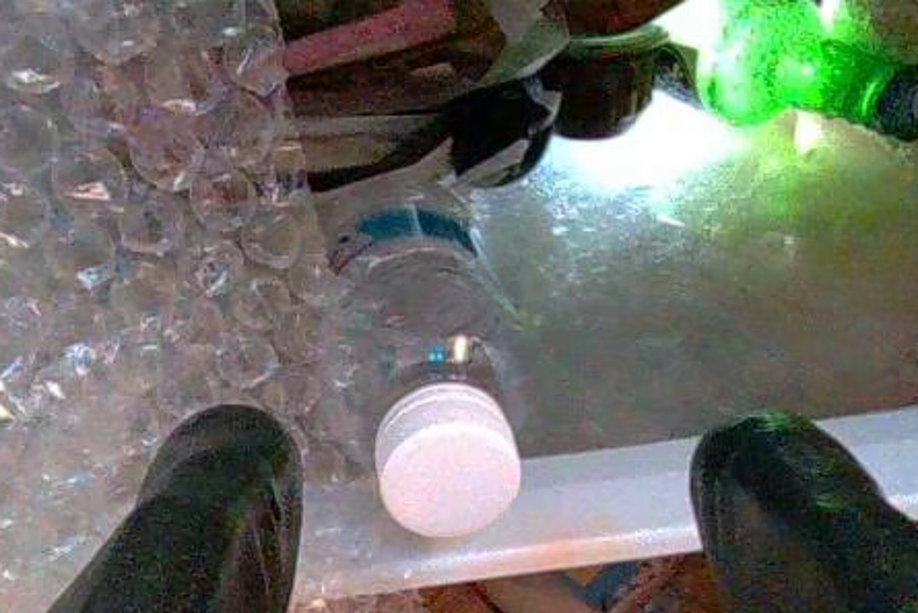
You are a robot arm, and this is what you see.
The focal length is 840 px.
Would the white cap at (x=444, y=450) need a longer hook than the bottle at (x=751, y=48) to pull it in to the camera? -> No
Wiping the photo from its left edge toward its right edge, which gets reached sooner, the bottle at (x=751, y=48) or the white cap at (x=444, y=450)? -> The white cap
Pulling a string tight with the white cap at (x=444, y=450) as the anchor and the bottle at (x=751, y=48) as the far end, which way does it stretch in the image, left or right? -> Right
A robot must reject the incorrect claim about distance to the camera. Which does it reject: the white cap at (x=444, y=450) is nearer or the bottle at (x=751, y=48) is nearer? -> The bottle is nearer
